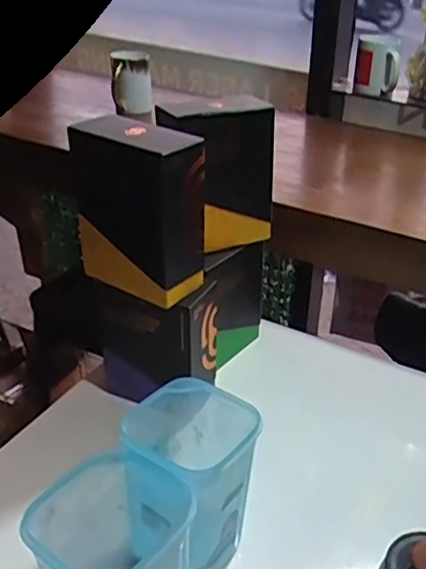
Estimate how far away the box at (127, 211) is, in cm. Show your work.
Edge pixels: (135, 119), (135, 297)
Real size ≈ 17.6 cm
Apparent size = 297 - 119 = 178 px
Focal length ≈ 600 px
Depth = focal length · real size / apparent size = 600 · 17.6 / 178 = 59.3 cm
